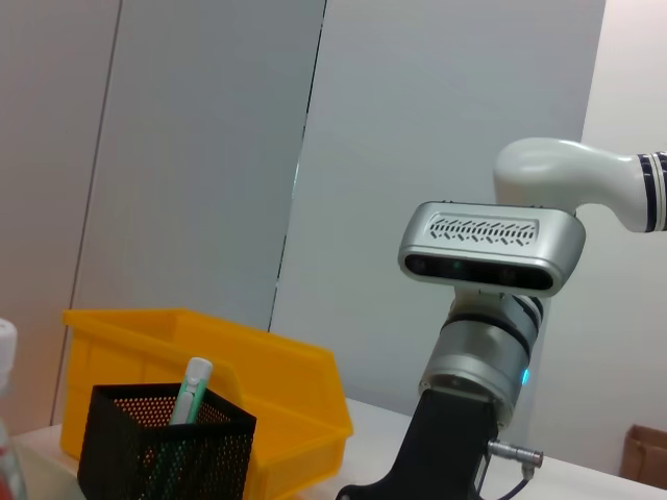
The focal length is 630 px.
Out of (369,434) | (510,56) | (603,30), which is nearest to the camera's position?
(369,434)

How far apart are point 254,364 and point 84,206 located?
0.213 m

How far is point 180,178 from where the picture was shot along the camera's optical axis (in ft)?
2.323

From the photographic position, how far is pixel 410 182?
937 mm

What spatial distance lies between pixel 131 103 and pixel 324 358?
1.018 feet

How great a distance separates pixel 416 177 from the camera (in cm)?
93.5

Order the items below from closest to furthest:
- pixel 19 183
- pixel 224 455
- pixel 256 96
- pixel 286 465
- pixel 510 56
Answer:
pixel 224 455 → pixel 286 465 → pixel 19 183 → pixel 256 96 → pixel 510 56

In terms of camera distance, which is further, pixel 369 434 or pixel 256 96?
pixel 256 96

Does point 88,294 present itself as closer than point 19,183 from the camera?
No

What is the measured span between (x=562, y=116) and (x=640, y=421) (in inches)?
74.98

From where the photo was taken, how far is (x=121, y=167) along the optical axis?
0.621 metres

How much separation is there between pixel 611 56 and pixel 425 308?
1.832 meters

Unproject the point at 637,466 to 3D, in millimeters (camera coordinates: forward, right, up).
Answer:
(2370, 1150, -789)

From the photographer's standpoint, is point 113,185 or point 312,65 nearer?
point 113,185

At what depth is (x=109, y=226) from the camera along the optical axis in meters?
0.620

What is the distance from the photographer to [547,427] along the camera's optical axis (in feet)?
8.047

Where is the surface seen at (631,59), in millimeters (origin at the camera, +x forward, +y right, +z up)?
(2314, 1099, 700)

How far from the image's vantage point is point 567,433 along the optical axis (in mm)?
2442

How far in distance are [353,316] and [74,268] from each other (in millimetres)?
458

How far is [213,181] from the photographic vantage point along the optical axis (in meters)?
0.764

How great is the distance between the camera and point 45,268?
55.8cm

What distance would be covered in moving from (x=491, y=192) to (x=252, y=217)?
34.5cm

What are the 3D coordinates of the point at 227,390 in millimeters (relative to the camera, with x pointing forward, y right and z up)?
(431, -67, -93)
